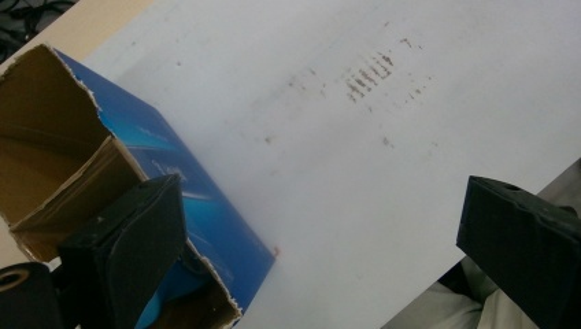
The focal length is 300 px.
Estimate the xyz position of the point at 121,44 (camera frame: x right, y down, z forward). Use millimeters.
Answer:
(-225, -159, 391)

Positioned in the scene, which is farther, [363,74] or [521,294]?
[363,74]

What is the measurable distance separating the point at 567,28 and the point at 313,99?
0.323 m

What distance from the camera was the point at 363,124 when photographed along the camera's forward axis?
0.365 m

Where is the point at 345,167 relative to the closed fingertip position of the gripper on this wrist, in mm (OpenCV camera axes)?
(57, -4, 248)

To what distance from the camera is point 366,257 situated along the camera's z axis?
0.351m

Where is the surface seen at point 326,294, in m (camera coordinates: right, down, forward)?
(0.042, 0.152, 0.349)

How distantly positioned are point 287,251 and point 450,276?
363 mm

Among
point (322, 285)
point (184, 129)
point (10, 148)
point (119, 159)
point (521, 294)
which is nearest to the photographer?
point (521, 294)

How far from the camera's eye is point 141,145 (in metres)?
0.242

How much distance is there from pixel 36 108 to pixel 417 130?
39.1cm

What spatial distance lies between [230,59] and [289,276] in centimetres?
27.9

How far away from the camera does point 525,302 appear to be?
7.0cm

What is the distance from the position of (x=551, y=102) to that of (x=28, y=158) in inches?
22.14

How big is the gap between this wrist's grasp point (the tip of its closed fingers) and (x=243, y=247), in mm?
196

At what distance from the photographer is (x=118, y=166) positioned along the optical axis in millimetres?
236

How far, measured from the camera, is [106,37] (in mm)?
395

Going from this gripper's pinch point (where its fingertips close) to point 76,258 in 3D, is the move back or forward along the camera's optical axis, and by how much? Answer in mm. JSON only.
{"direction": "back", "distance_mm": 59}

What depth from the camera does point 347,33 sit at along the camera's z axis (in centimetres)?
37.7

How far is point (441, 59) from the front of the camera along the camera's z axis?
36.8 centimetres

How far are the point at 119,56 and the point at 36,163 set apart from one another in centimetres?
18.6

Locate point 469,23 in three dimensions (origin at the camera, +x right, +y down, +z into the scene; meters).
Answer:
(0.224, -0.177, 0.370)

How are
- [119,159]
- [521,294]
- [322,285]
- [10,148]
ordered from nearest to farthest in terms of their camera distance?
[521,294]
[119,159]
[10,148]
[322,285]

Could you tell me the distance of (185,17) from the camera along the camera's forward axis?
0.390 meters

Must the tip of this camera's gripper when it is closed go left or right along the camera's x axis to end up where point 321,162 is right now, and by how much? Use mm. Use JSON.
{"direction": "right", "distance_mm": 28}

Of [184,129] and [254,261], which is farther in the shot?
[184,129]
